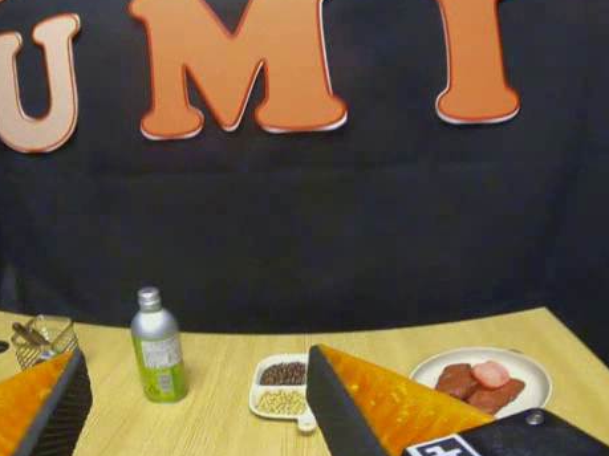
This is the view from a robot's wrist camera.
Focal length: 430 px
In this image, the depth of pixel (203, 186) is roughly 79 cm.
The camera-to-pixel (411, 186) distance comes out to 75 cm.
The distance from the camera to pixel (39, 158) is 82 cm.
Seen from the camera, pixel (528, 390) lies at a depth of 50 cm.
